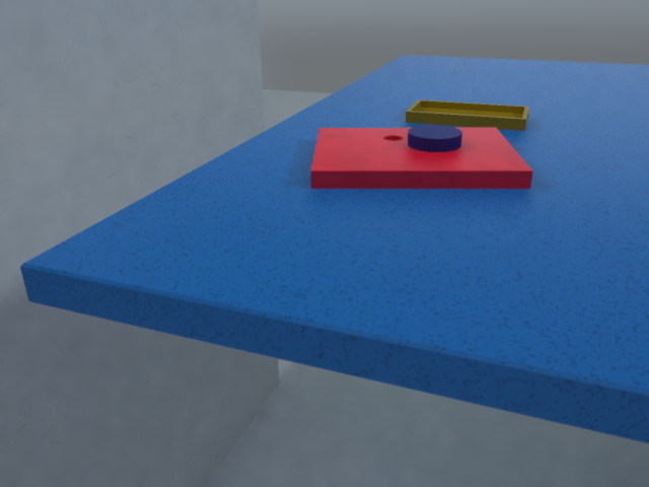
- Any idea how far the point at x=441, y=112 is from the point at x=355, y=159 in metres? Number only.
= 0.25
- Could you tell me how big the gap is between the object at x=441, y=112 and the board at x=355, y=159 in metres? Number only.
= 0.05
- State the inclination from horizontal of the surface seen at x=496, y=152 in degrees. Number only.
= 0
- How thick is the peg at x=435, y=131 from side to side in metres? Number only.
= 0.05
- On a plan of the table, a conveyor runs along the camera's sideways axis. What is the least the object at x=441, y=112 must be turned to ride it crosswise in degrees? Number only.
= 70
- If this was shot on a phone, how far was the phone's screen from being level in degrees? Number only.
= 65
